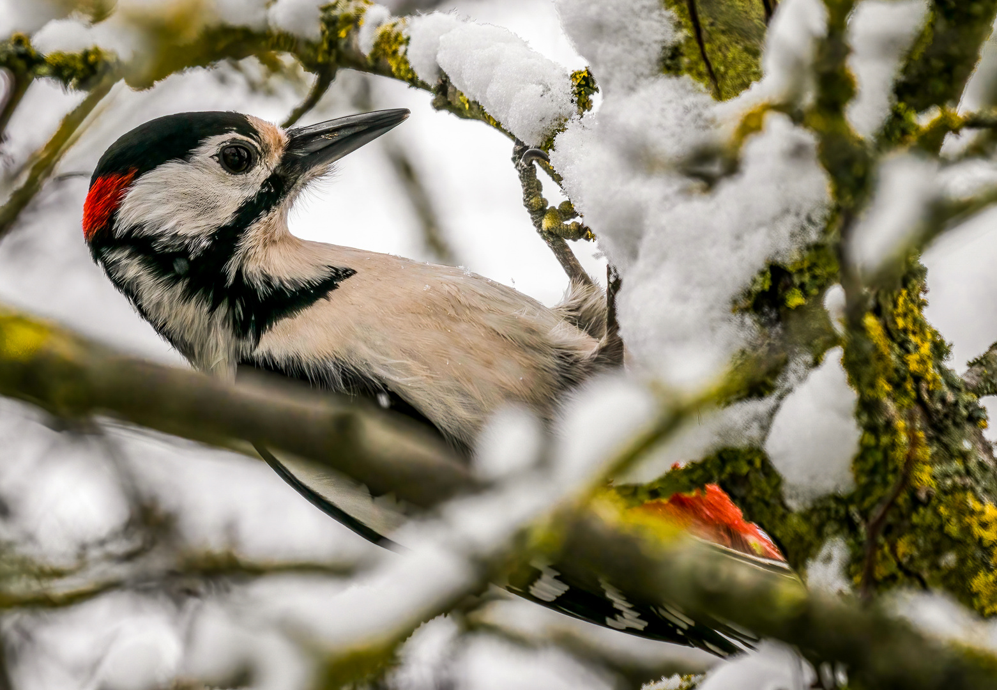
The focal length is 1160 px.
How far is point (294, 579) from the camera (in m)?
0.262
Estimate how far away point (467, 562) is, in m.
0.131
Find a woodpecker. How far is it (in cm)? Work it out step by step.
Location: (342, 309)
Endpoints: (108, 149), (741, 638)
Size in the image = √((741 - 108)² + (638 - 149)²) = 800 px
Physical size ≈ 15.3 cm
Depth = focal length × physical size / size in the image = 1160 × 15.3 / 800 = 22.2 cm
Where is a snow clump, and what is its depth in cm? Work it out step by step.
Location: (492, 72)
Endpoints: (409, 22), (570, 115)
Size in the image = √((570 - 409)² + (115 - 22)²) = 186 px
Physical size ≈ 3.3 cm
Depth = focal length × physical size / size in the image = 1160 × 3.3 / 186 = 20.6 cm
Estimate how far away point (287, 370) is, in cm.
21.4
